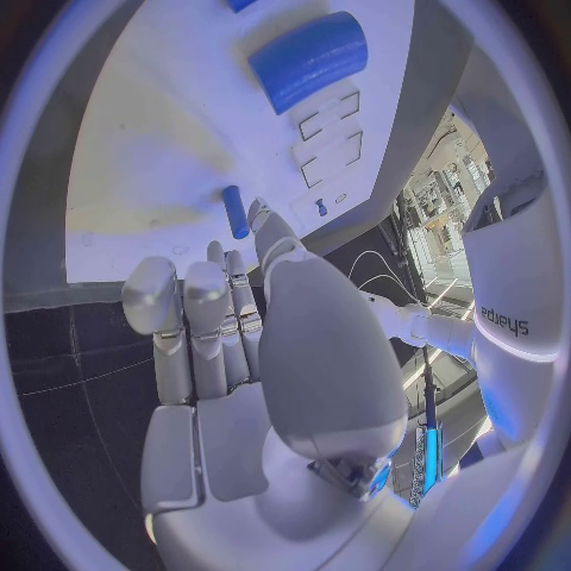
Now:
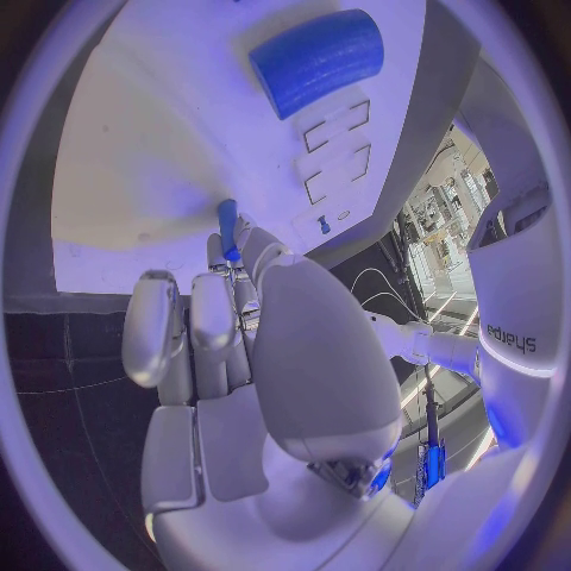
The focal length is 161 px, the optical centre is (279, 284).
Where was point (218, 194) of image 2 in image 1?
[222, 181]
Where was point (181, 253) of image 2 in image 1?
[187, 238]
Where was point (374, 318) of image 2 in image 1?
[372, 299]
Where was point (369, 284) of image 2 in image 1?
[368, 266]
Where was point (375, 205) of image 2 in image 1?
[372, 188]
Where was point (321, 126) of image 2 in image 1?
[315, 117]
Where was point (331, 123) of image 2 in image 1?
[324, 113]
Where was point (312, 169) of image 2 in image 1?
[307, 155]
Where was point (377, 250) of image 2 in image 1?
[377, 233]
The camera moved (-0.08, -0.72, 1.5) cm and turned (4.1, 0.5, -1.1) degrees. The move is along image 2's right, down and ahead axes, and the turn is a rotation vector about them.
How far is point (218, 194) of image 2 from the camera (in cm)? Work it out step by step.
Match in image 1: (222, 181)
Lens distortion: too large to triangulate
Depth by eye ≈ 12.5 cm
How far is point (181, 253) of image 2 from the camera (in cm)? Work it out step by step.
Match in image 1: (187, 238)
Lens distortion: too large to triangulate
Depth by eye ≈ 16.9 cm
